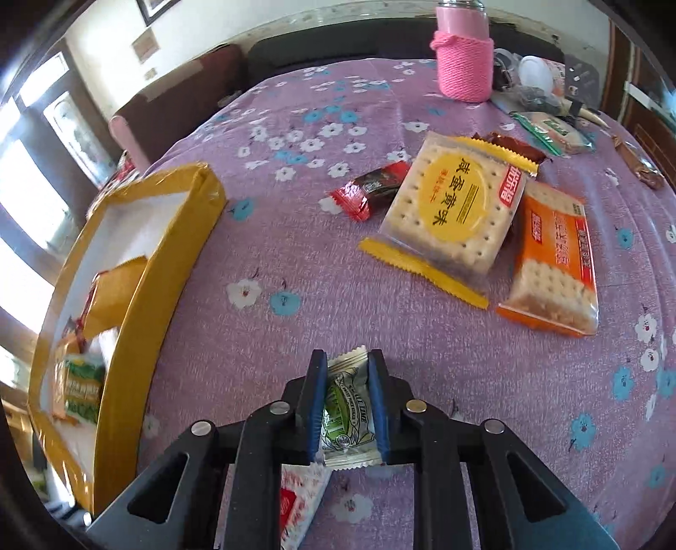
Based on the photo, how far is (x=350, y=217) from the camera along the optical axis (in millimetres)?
176

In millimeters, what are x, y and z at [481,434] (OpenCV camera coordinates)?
(42, 44, 64)

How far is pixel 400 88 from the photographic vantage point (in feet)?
0.978

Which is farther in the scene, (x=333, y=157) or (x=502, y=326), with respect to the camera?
(x=333, y=157)

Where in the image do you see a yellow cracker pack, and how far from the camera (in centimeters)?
[458,207], 13.0 centimeters

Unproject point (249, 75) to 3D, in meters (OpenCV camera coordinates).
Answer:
(-0.555, -1.256, 1.055)

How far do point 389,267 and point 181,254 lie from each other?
0.150 m

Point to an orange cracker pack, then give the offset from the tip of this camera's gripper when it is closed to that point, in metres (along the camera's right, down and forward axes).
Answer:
(553, 258), offset (0.119, -0.055, -0.015)

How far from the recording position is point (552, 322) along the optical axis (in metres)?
0.106

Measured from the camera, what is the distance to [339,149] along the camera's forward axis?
0.221 m

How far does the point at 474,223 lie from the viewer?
126 millimetres

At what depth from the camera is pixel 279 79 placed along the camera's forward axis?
43.4 centimetres

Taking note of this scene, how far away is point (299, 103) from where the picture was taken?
0.319 m

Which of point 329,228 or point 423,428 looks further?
point 329,228

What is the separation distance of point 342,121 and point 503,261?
0.215 metres

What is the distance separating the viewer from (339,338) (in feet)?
0.449

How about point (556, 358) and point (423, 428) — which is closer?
point (423, 428)

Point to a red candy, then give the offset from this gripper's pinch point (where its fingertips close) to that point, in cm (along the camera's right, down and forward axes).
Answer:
(371,186), offset (1.7, -10.7, 3.7)

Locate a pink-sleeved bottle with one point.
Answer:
(464, 55)

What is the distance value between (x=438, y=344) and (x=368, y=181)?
0.381 feet

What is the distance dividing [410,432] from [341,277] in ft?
0.332
